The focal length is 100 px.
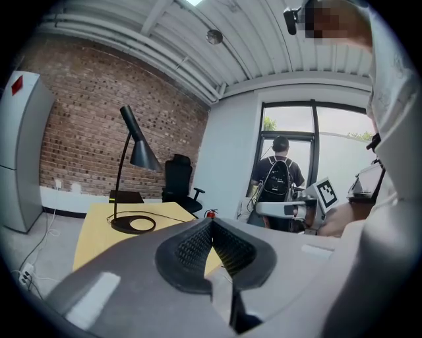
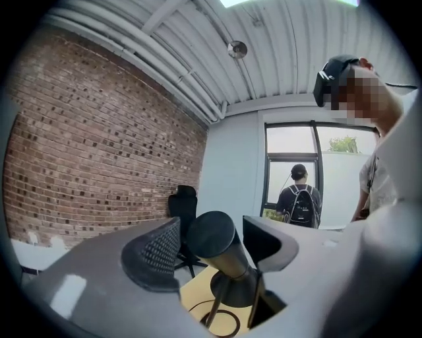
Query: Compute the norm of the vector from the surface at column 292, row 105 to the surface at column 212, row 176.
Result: 76.0 in.
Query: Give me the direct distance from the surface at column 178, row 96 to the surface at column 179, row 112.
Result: 10.4 in.
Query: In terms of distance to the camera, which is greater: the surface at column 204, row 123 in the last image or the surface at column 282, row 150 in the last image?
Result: The surface at column 204, row 123 in the last image.
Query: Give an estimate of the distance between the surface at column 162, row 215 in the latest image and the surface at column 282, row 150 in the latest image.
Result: 88.1 in.
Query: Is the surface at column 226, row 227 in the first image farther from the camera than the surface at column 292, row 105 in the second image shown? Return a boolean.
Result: False
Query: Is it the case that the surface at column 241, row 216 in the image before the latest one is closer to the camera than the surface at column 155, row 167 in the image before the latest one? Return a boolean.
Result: False
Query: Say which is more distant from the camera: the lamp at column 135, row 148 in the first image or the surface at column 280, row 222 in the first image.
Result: The lamp at column 135, row 148 in the first image.
